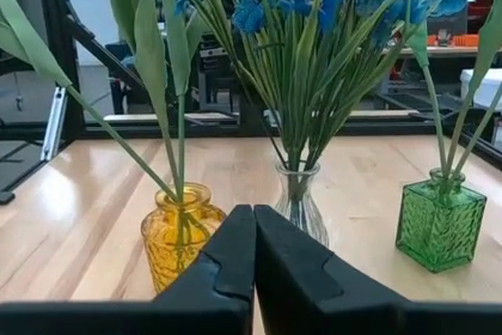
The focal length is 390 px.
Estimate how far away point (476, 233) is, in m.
0.359
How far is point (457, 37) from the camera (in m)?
3.089
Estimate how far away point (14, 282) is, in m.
0.369
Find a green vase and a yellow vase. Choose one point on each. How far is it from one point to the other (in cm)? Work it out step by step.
Green vase: pixel (444, 208), depth ≈ 33.9 cm
Yellow vase: pixel (175, 235), depth ≈ 30.5 cm
Gap in the image plane ≈ 23.4 cm
Depth gap = 33.9 − 30.5 = 3.4 cm
Straight-line distance = √(gap in the image plane² + depth gap²) = √(23.4² + 3.4²) = 23.6 cm
